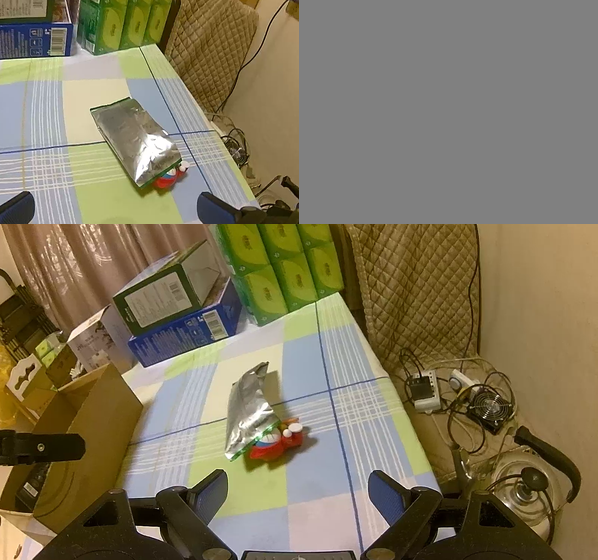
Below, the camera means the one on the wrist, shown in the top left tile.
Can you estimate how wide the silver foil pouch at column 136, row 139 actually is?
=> 0.082 m
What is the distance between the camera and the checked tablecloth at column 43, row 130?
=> 0.422 m
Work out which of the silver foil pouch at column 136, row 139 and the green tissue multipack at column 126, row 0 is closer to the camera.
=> The silver foil pouch
